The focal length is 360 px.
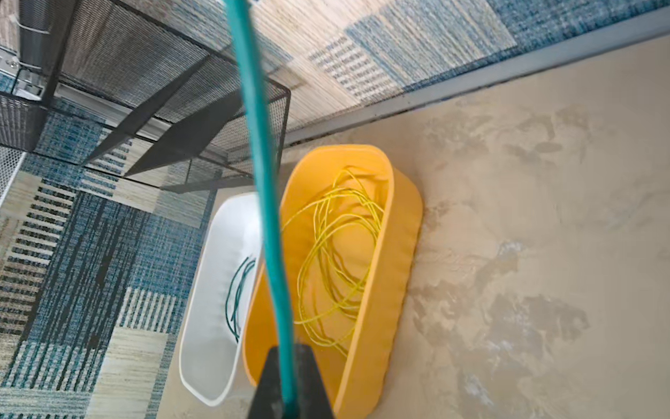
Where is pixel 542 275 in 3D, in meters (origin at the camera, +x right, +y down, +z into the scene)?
(0.146, 0.042, 0.287)

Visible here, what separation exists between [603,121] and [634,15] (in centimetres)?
9.9

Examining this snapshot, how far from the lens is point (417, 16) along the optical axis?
34.3 centimetres

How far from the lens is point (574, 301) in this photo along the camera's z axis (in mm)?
271

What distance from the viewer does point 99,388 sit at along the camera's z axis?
0.663 meters

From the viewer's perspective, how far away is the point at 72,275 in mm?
629

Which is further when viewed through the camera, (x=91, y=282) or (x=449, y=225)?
(x=91, y=282)

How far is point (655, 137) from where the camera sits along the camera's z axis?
260mm

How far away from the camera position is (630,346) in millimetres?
247

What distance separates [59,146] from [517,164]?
2.396 ft

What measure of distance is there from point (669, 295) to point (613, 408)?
0.069m

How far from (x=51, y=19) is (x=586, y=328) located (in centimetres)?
56.2

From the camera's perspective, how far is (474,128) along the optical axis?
1.158ft

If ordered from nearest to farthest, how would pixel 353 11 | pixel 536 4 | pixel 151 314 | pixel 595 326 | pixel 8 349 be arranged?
1. pixel 595 326
2. pixel 536 4
3. pixel 353 11
4. pixel 8 349
5. pixel 151 314

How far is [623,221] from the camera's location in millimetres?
262

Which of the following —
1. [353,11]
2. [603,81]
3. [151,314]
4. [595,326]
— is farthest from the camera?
[151,314]

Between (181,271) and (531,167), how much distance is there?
0.691 meters

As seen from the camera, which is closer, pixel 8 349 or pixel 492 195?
pixel 492 195

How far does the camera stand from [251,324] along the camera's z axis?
416mm

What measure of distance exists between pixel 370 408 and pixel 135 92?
586 mm

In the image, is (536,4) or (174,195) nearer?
(536,4)

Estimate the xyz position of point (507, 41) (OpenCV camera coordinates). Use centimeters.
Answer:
(16.2, -15.2, 35.3)

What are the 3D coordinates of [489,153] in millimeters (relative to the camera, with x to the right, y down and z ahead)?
(134, -49, 338)
